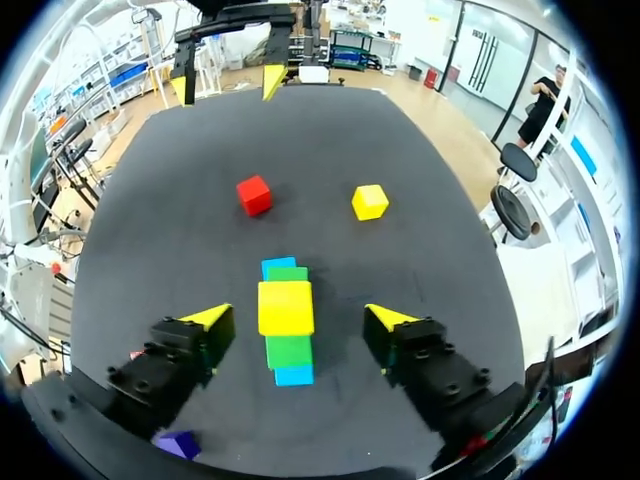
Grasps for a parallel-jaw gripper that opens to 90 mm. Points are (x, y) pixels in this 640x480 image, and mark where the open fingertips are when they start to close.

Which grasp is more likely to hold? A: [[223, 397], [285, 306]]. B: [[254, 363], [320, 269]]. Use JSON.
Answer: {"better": "B", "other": "finger_hits_object"}

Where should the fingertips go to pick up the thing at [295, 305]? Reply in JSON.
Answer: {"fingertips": [[249, 315], [325, 313]]}

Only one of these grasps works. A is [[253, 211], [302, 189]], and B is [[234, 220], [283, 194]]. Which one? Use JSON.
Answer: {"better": "B", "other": "finger_hits_object"}

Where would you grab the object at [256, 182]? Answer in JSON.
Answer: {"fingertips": [[235, 209], [274, 191]]}

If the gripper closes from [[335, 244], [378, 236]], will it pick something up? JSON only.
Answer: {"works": false, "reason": "misses"}

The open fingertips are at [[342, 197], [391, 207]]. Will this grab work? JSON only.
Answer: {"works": true}

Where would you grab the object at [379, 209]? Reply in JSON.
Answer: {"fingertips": [[359, 184], [374, 232]]}

